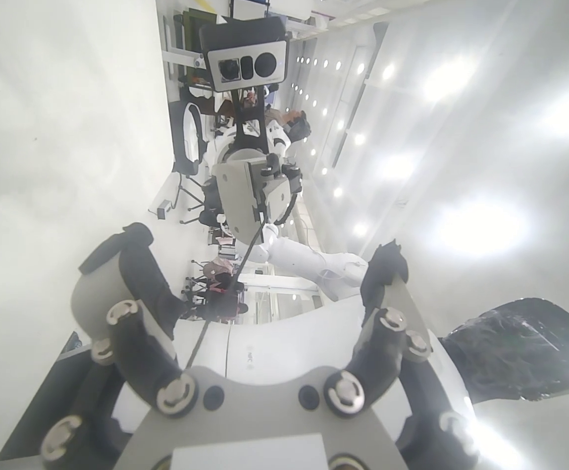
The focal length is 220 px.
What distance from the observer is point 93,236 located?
1.026 ft

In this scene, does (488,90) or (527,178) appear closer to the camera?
(527,178)

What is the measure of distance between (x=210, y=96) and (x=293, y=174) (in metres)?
2.997

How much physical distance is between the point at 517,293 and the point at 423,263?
49.05 inches

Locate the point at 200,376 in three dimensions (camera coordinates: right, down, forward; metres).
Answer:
(-0.024, 0.040, 0.060)

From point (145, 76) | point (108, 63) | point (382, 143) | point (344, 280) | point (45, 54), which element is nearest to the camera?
point (45, 54)

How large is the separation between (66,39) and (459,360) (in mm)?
820

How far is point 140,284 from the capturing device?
8.6cm

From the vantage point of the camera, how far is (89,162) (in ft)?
0.971

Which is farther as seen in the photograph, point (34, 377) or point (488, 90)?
point (488, 90)

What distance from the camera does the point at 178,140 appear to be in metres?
2.162

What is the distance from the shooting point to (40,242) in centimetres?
22.4

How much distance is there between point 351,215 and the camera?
226.66 inches

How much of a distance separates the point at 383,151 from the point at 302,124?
328.9 cm

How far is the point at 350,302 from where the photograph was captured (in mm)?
497

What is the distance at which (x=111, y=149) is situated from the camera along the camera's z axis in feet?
1.141

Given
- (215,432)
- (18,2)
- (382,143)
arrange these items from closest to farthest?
1. (215,432)
2. (18,2)
3. (382,143)

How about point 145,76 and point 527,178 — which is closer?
point 145,76

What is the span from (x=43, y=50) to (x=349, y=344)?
57.1 centimetres

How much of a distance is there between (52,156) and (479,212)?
4.781 metres

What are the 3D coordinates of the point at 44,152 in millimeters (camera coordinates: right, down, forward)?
(-266, -91, 226)

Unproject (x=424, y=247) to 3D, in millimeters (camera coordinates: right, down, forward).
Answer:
(2593, 248, 4361)

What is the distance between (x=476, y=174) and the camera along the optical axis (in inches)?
147.81
